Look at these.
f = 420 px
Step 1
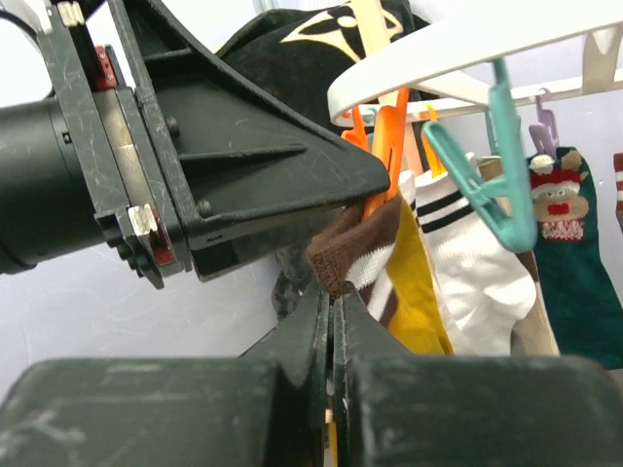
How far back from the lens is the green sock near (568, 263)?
About 15.7 in.
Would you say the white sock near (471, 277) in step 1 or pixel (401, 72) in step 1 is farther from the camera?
I think the white sock near (471, 277) in step 1.
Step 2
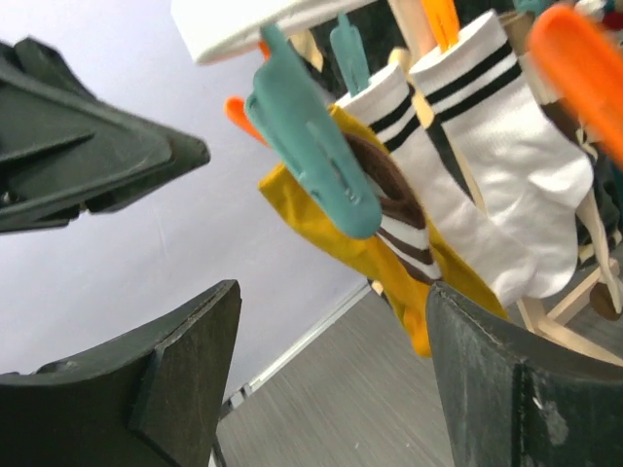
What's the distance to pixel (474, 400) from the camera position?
Somewhere near 3.8 in.
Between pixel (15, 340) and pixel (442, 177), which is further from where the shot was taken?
Pixel (15, 340) is the more distant one.
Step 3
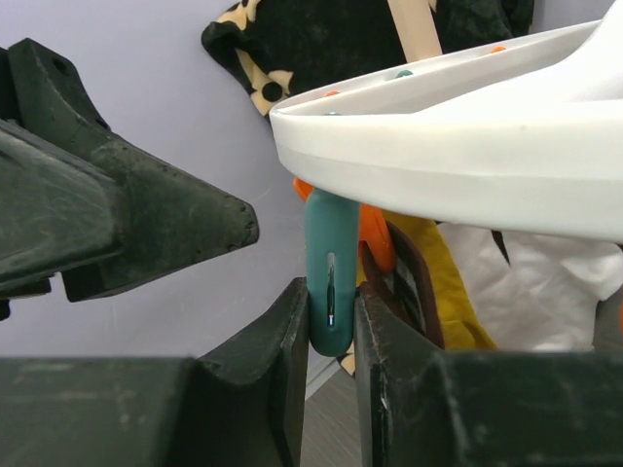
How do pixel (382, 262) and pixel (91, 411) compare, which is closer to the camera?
Pixel (91, 411) is nearer.
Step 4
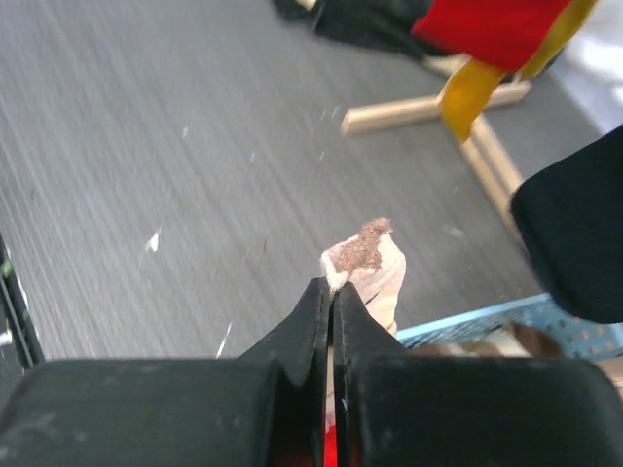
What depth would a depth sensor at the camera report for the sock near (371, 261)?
The depth is 5.8 in.
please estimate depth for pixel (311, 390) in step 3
27.1 in from the camera.
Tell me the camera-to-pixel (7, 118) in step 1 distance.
Depth: 5.5 in.
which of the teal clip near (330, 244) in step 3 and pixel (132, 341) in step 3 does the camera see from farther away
Pixel (132, 341) in step 3 is more distant.
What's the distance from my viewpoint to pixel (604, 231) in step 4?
Maybe 7.5 in.
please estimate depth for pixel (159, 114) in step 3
It's 22.8 in away.
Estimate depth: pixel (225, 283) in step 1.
It's about 27.8 in away.
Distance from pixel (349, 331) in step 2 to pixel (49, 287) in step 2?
roughly 18.1 in
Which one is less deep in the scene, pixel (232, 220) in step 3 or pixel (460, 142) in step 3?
The nearer one is pixel (460, 142) in step 3.
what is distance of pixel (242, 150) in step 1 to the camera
About 5.5 in from the camera.
